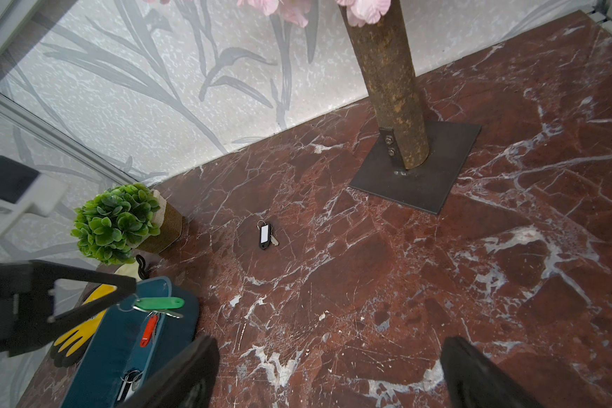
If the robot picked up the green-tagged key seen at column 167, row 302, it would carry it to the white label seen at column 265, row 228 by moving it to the right in the frame.
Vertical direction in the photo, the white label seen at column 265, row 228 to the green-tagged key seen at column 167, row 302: down.
